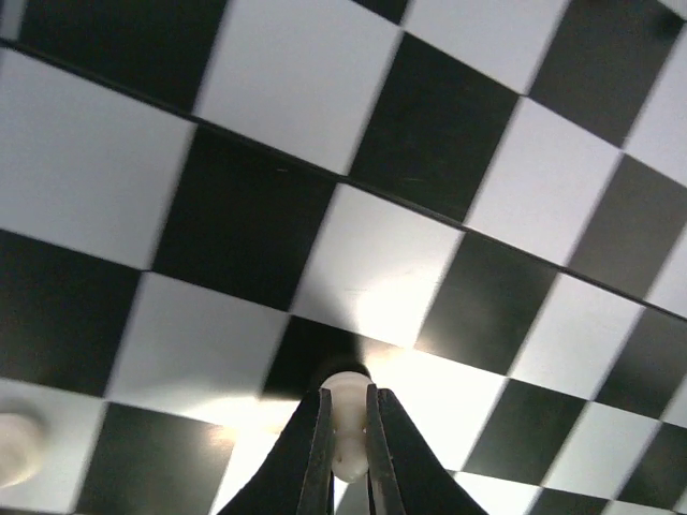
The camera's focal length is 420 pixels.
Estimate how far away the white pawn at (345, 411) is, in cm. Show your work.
True size ≈ 2.4 cm
Edge pixels: (342, 479), (347, 371)
Apparent size = √((347 - 342)² + (479 - 371)²) = 108 px
Depth = focal length × true size / apparent size = 420 × 2.4 / 108 = 9.3 cm
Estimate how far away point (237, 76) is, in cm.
8.0
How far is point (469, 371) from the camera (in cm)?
11.1
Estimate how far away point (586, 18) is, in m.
0.09
